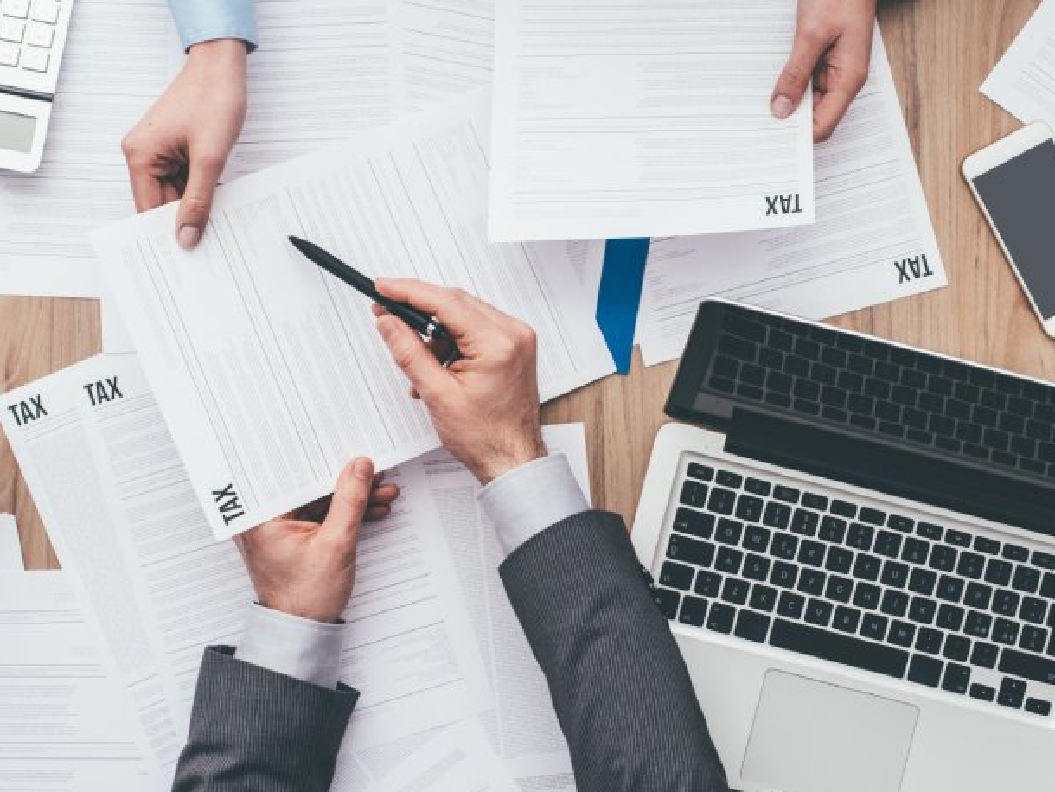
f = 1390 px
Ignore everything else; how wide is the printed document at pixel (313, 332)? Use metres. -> Looks like 0.206 m.
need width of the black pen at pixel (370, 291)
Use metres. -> 0.011 m or so.
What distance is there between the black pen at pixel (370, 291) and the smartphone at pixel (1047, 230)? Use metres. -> About 0.449 m.
